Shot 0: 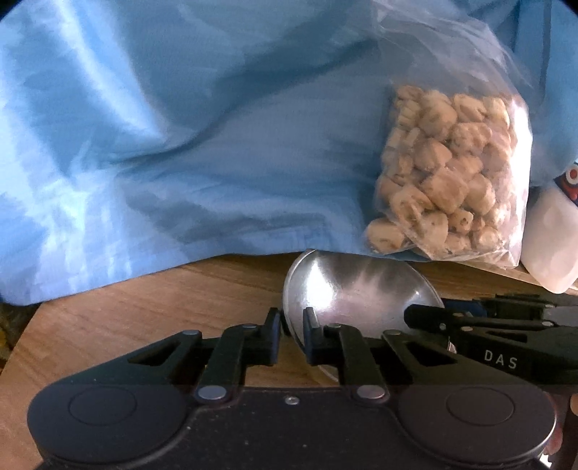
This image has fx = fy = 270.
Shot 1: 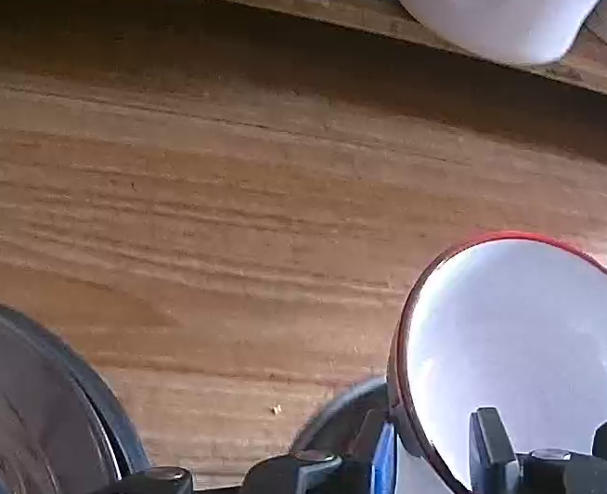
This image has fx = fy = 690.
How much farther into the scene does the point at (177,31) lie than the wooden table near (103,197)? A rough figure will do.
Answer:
About 107 millimeters.
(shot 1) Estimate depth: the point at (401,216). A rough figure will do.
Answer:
About 341 millimeters.
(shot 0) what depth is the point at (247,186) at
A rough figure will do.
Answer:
About 214 millimeters.
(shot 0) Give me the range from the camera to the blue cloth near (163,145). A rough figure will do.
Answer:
About 195 millimeters.
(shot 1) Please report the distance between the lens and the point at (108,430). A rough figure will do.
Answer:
About 197 millimeters.
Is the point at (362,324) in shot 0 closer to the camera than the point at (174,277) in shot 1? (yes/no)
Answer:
Yes.
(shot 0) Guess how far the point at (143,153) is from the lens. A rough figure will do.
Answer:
About 191 millimeters.
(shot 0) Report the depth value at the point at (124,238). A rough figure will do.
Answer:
About 205 millimeters.
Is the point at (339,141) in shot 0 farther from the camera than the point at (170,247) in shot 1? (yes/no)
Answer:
No.
